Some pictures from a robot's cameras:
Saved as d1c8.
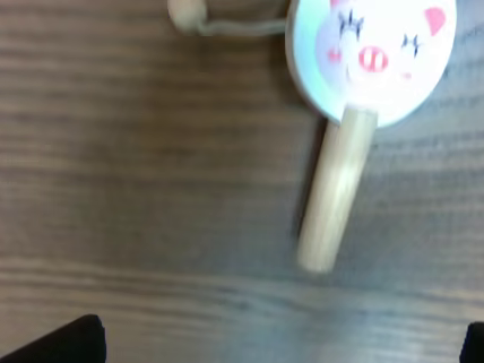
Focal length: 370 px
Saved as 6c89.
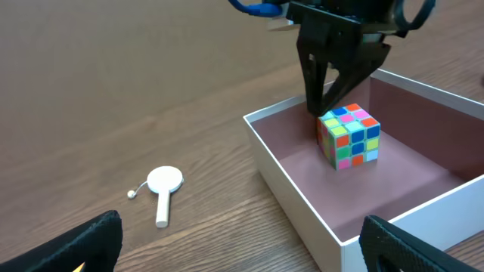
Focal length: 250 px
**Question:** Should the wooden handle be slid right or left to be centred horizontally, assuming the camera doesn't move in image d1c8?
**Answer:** left

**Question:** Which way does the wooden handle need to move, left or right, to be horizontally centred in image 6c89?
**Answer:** right

